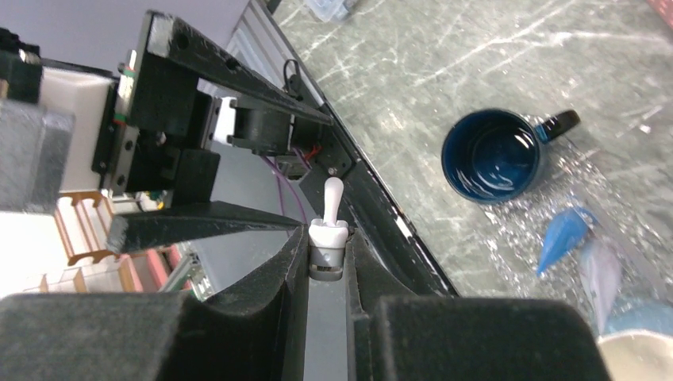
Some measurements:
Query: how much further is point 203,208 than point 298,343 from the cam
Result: 144 mm
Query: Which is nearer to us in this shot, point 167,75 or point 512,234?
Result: point 167,75
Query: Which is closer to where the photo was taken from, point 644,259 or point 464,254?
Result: point 644,259
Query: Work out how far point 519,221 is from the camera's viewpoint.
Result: 387 mm
